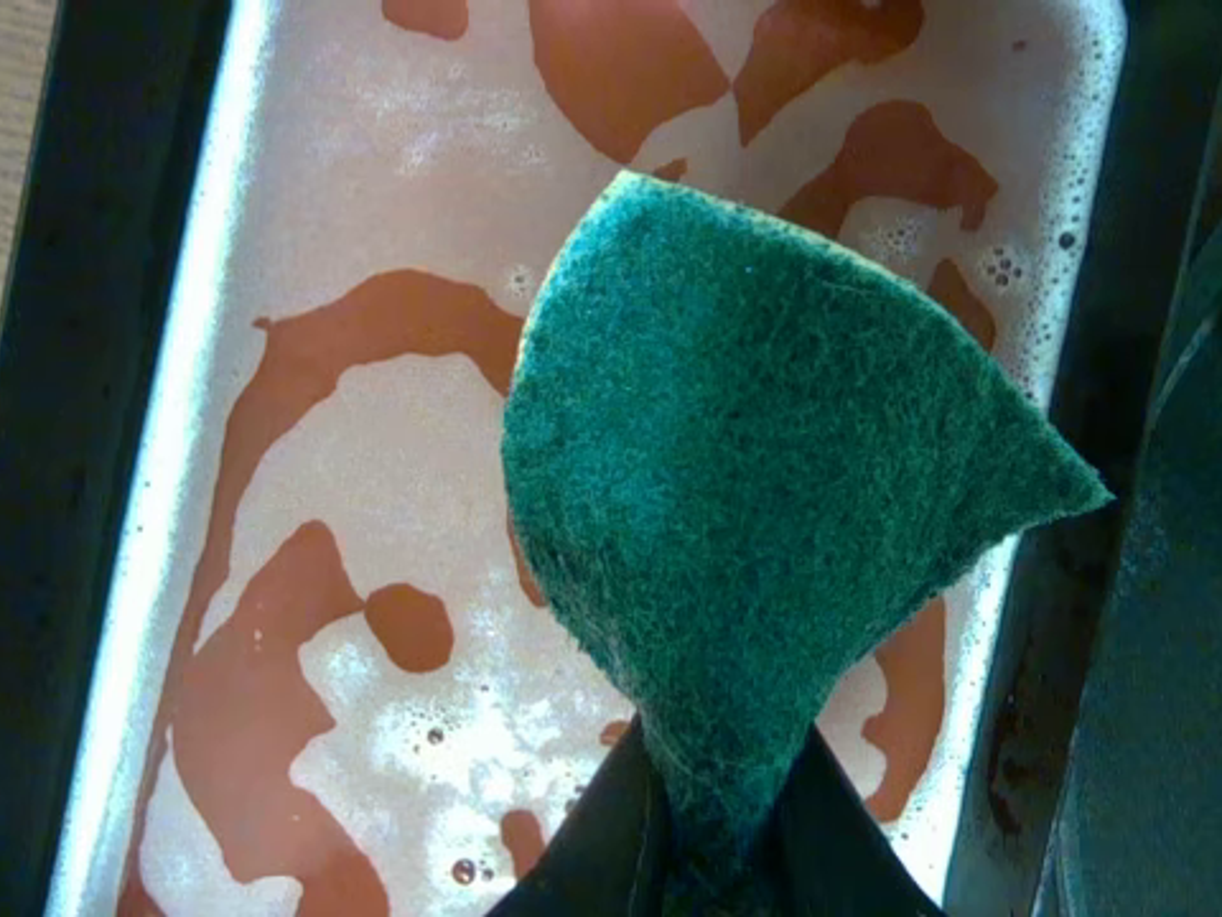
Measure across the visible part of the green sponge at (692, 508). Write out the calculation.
Real span ≈ 4.8 cm
Endpoints: (572, 630), (911, 288)
Apparent span = √((911 − 572)² + (630 − 288)²) = 482 px
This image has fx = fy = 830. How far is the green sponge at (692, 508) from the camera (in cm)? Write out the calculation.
Depth = focal length × real span ÷ apparent span = 830 × 4.8 ÷ 482 = 8.3 cm
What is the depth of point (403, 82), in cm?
16.0
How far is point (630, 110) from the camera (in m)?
0.161
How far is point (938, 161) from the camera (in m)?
0.160
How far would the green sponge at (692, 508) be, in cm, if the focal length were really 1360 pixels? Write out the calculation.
Depth = focal length × real span ÷ apparent span = 1360 × 4.8 ÷ 482 = 13.5 cm
